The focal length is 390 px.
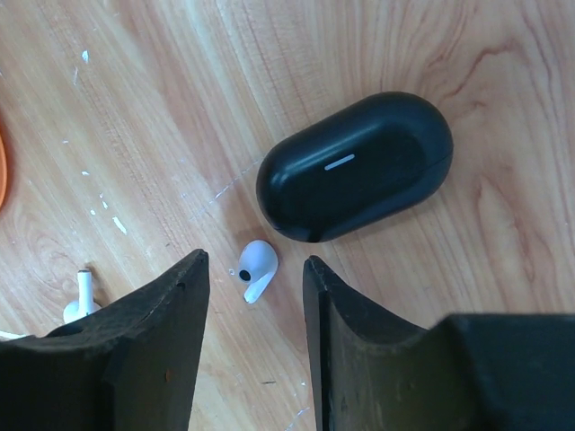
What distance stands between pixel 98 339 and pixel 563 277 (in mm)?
163

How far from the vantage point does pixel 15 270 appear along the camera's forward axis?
0.187 metres

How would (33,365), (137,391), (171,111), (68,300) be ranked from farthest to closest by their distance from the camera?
(68,300) > (171,111) > (137,391) > (33,365)

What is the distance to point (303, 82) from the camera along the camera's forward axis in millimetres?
136

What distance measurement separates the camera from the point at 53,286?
0.188 m

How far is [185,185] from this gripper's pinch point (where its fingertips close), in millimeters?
42

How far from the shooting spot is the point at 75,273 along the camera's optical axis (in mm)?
183

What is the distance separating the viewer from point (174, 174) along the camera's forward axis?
15.6cm

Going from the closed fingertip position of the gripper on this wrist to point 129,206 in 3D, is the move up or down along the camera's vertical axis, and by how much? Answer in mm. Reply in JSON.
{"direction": "up", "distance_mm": 21}

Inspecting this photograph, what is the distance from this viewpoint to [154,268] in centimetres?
17.5

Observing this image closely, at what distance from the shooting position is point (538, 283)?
0.154 metres

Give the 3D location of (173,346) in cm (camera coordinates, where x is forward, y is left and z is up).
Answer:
(9.1, 2.7, -3.1)

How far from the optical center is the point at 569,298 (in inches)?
6.10

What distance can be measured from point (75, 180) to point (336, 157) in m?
0.115

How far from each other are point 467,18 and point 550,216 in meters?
0.076

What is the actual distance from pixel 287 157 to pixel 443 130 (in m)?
0.049

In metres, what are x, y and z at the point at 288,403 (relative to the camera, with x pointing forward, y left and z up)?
(0.197, 0.000, -0.096)

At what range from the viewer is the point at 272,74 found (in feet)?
0.447

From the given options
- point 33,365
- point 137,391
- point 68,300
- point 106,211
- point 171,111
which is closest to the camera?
point 33,365

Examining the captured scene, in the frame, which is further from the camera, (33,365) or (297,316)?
(297,316)

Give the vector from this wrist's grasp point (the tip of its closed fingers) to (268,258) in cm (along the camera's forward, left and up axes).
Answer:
(0.9, -0.5, 0.0)

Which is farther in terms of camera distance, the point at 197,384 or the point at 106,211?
the point at 197,384

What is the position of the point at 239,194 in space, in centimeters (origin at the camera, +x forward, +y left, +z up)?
(15.6, 2.0, 0.9)

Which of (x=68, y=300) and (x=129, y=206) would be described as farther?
(x=68, y=300)

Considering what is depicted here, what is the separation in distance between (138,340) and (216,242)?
9.9 cm

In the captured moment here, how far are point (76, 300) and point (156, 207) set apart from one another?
6.8cm

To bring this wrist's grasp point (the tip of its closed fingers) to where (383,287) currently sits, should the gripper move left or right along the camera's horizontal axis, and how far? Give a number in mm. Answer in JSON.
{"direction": "right", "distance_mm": 53}
